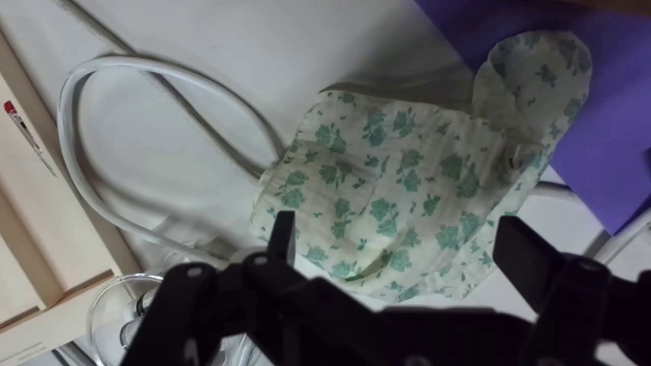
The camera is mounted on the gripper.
In this image, the depth of the point at column 483, row 113 is roughly 24.2 centimetres.
The distance from the camera to the point at column 186, row 143 comes out to 31.0 centimetres.
The segment joining the point at column 64, row 22 and the point at column 10, row 186 has a length of 16.3 centimetres.
